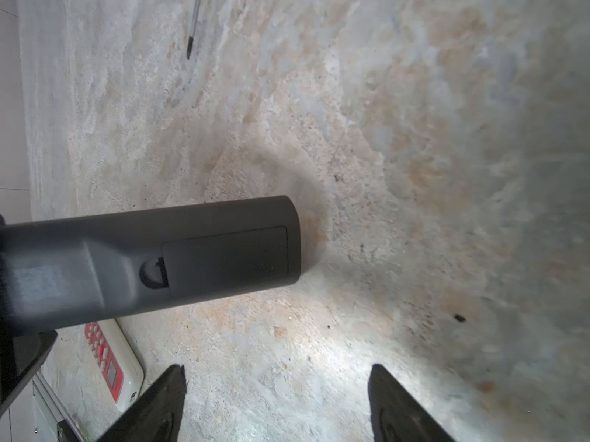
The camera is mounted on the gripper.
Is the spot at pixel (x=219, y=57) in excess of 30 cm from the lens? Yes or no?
no
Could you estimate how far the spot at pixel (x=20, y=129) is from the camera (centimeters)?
45.6 cm
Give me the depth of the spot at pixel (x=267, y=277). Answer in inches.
4.3 in
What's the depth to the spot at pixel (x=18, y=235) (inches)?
3.5 in
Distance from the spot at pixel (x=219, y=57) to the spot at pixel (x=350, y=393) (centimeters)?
20.0 cm
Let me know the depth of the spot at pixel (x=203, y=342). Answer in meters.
0.178 m
